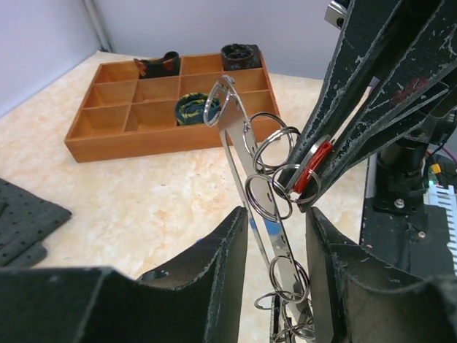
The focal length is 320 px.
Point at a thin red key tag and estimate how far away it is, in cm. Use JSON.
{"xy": [324, 149], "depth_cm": 11.0}
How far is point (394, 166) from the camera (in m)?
0.47
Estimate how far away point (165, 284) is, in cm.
6.3
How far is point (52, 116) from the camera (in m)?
0.62
